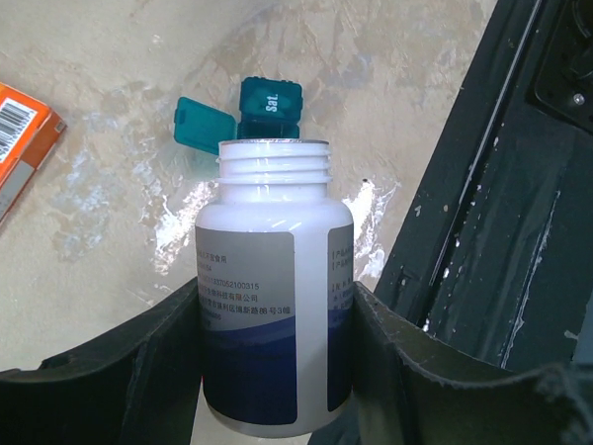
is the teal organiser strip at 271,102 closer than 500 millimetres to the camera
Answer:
Yes
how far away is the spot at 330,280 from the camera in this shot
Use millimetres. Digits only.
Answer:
109
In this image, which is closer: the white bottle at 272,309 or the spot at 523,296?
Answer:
white bottle at 272,309
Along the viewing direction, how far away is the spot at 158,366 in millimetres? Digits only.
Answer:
89
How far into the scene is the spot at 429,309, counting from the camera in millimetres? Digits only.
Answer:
265
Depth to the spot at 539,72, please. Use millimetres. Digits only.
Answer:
309
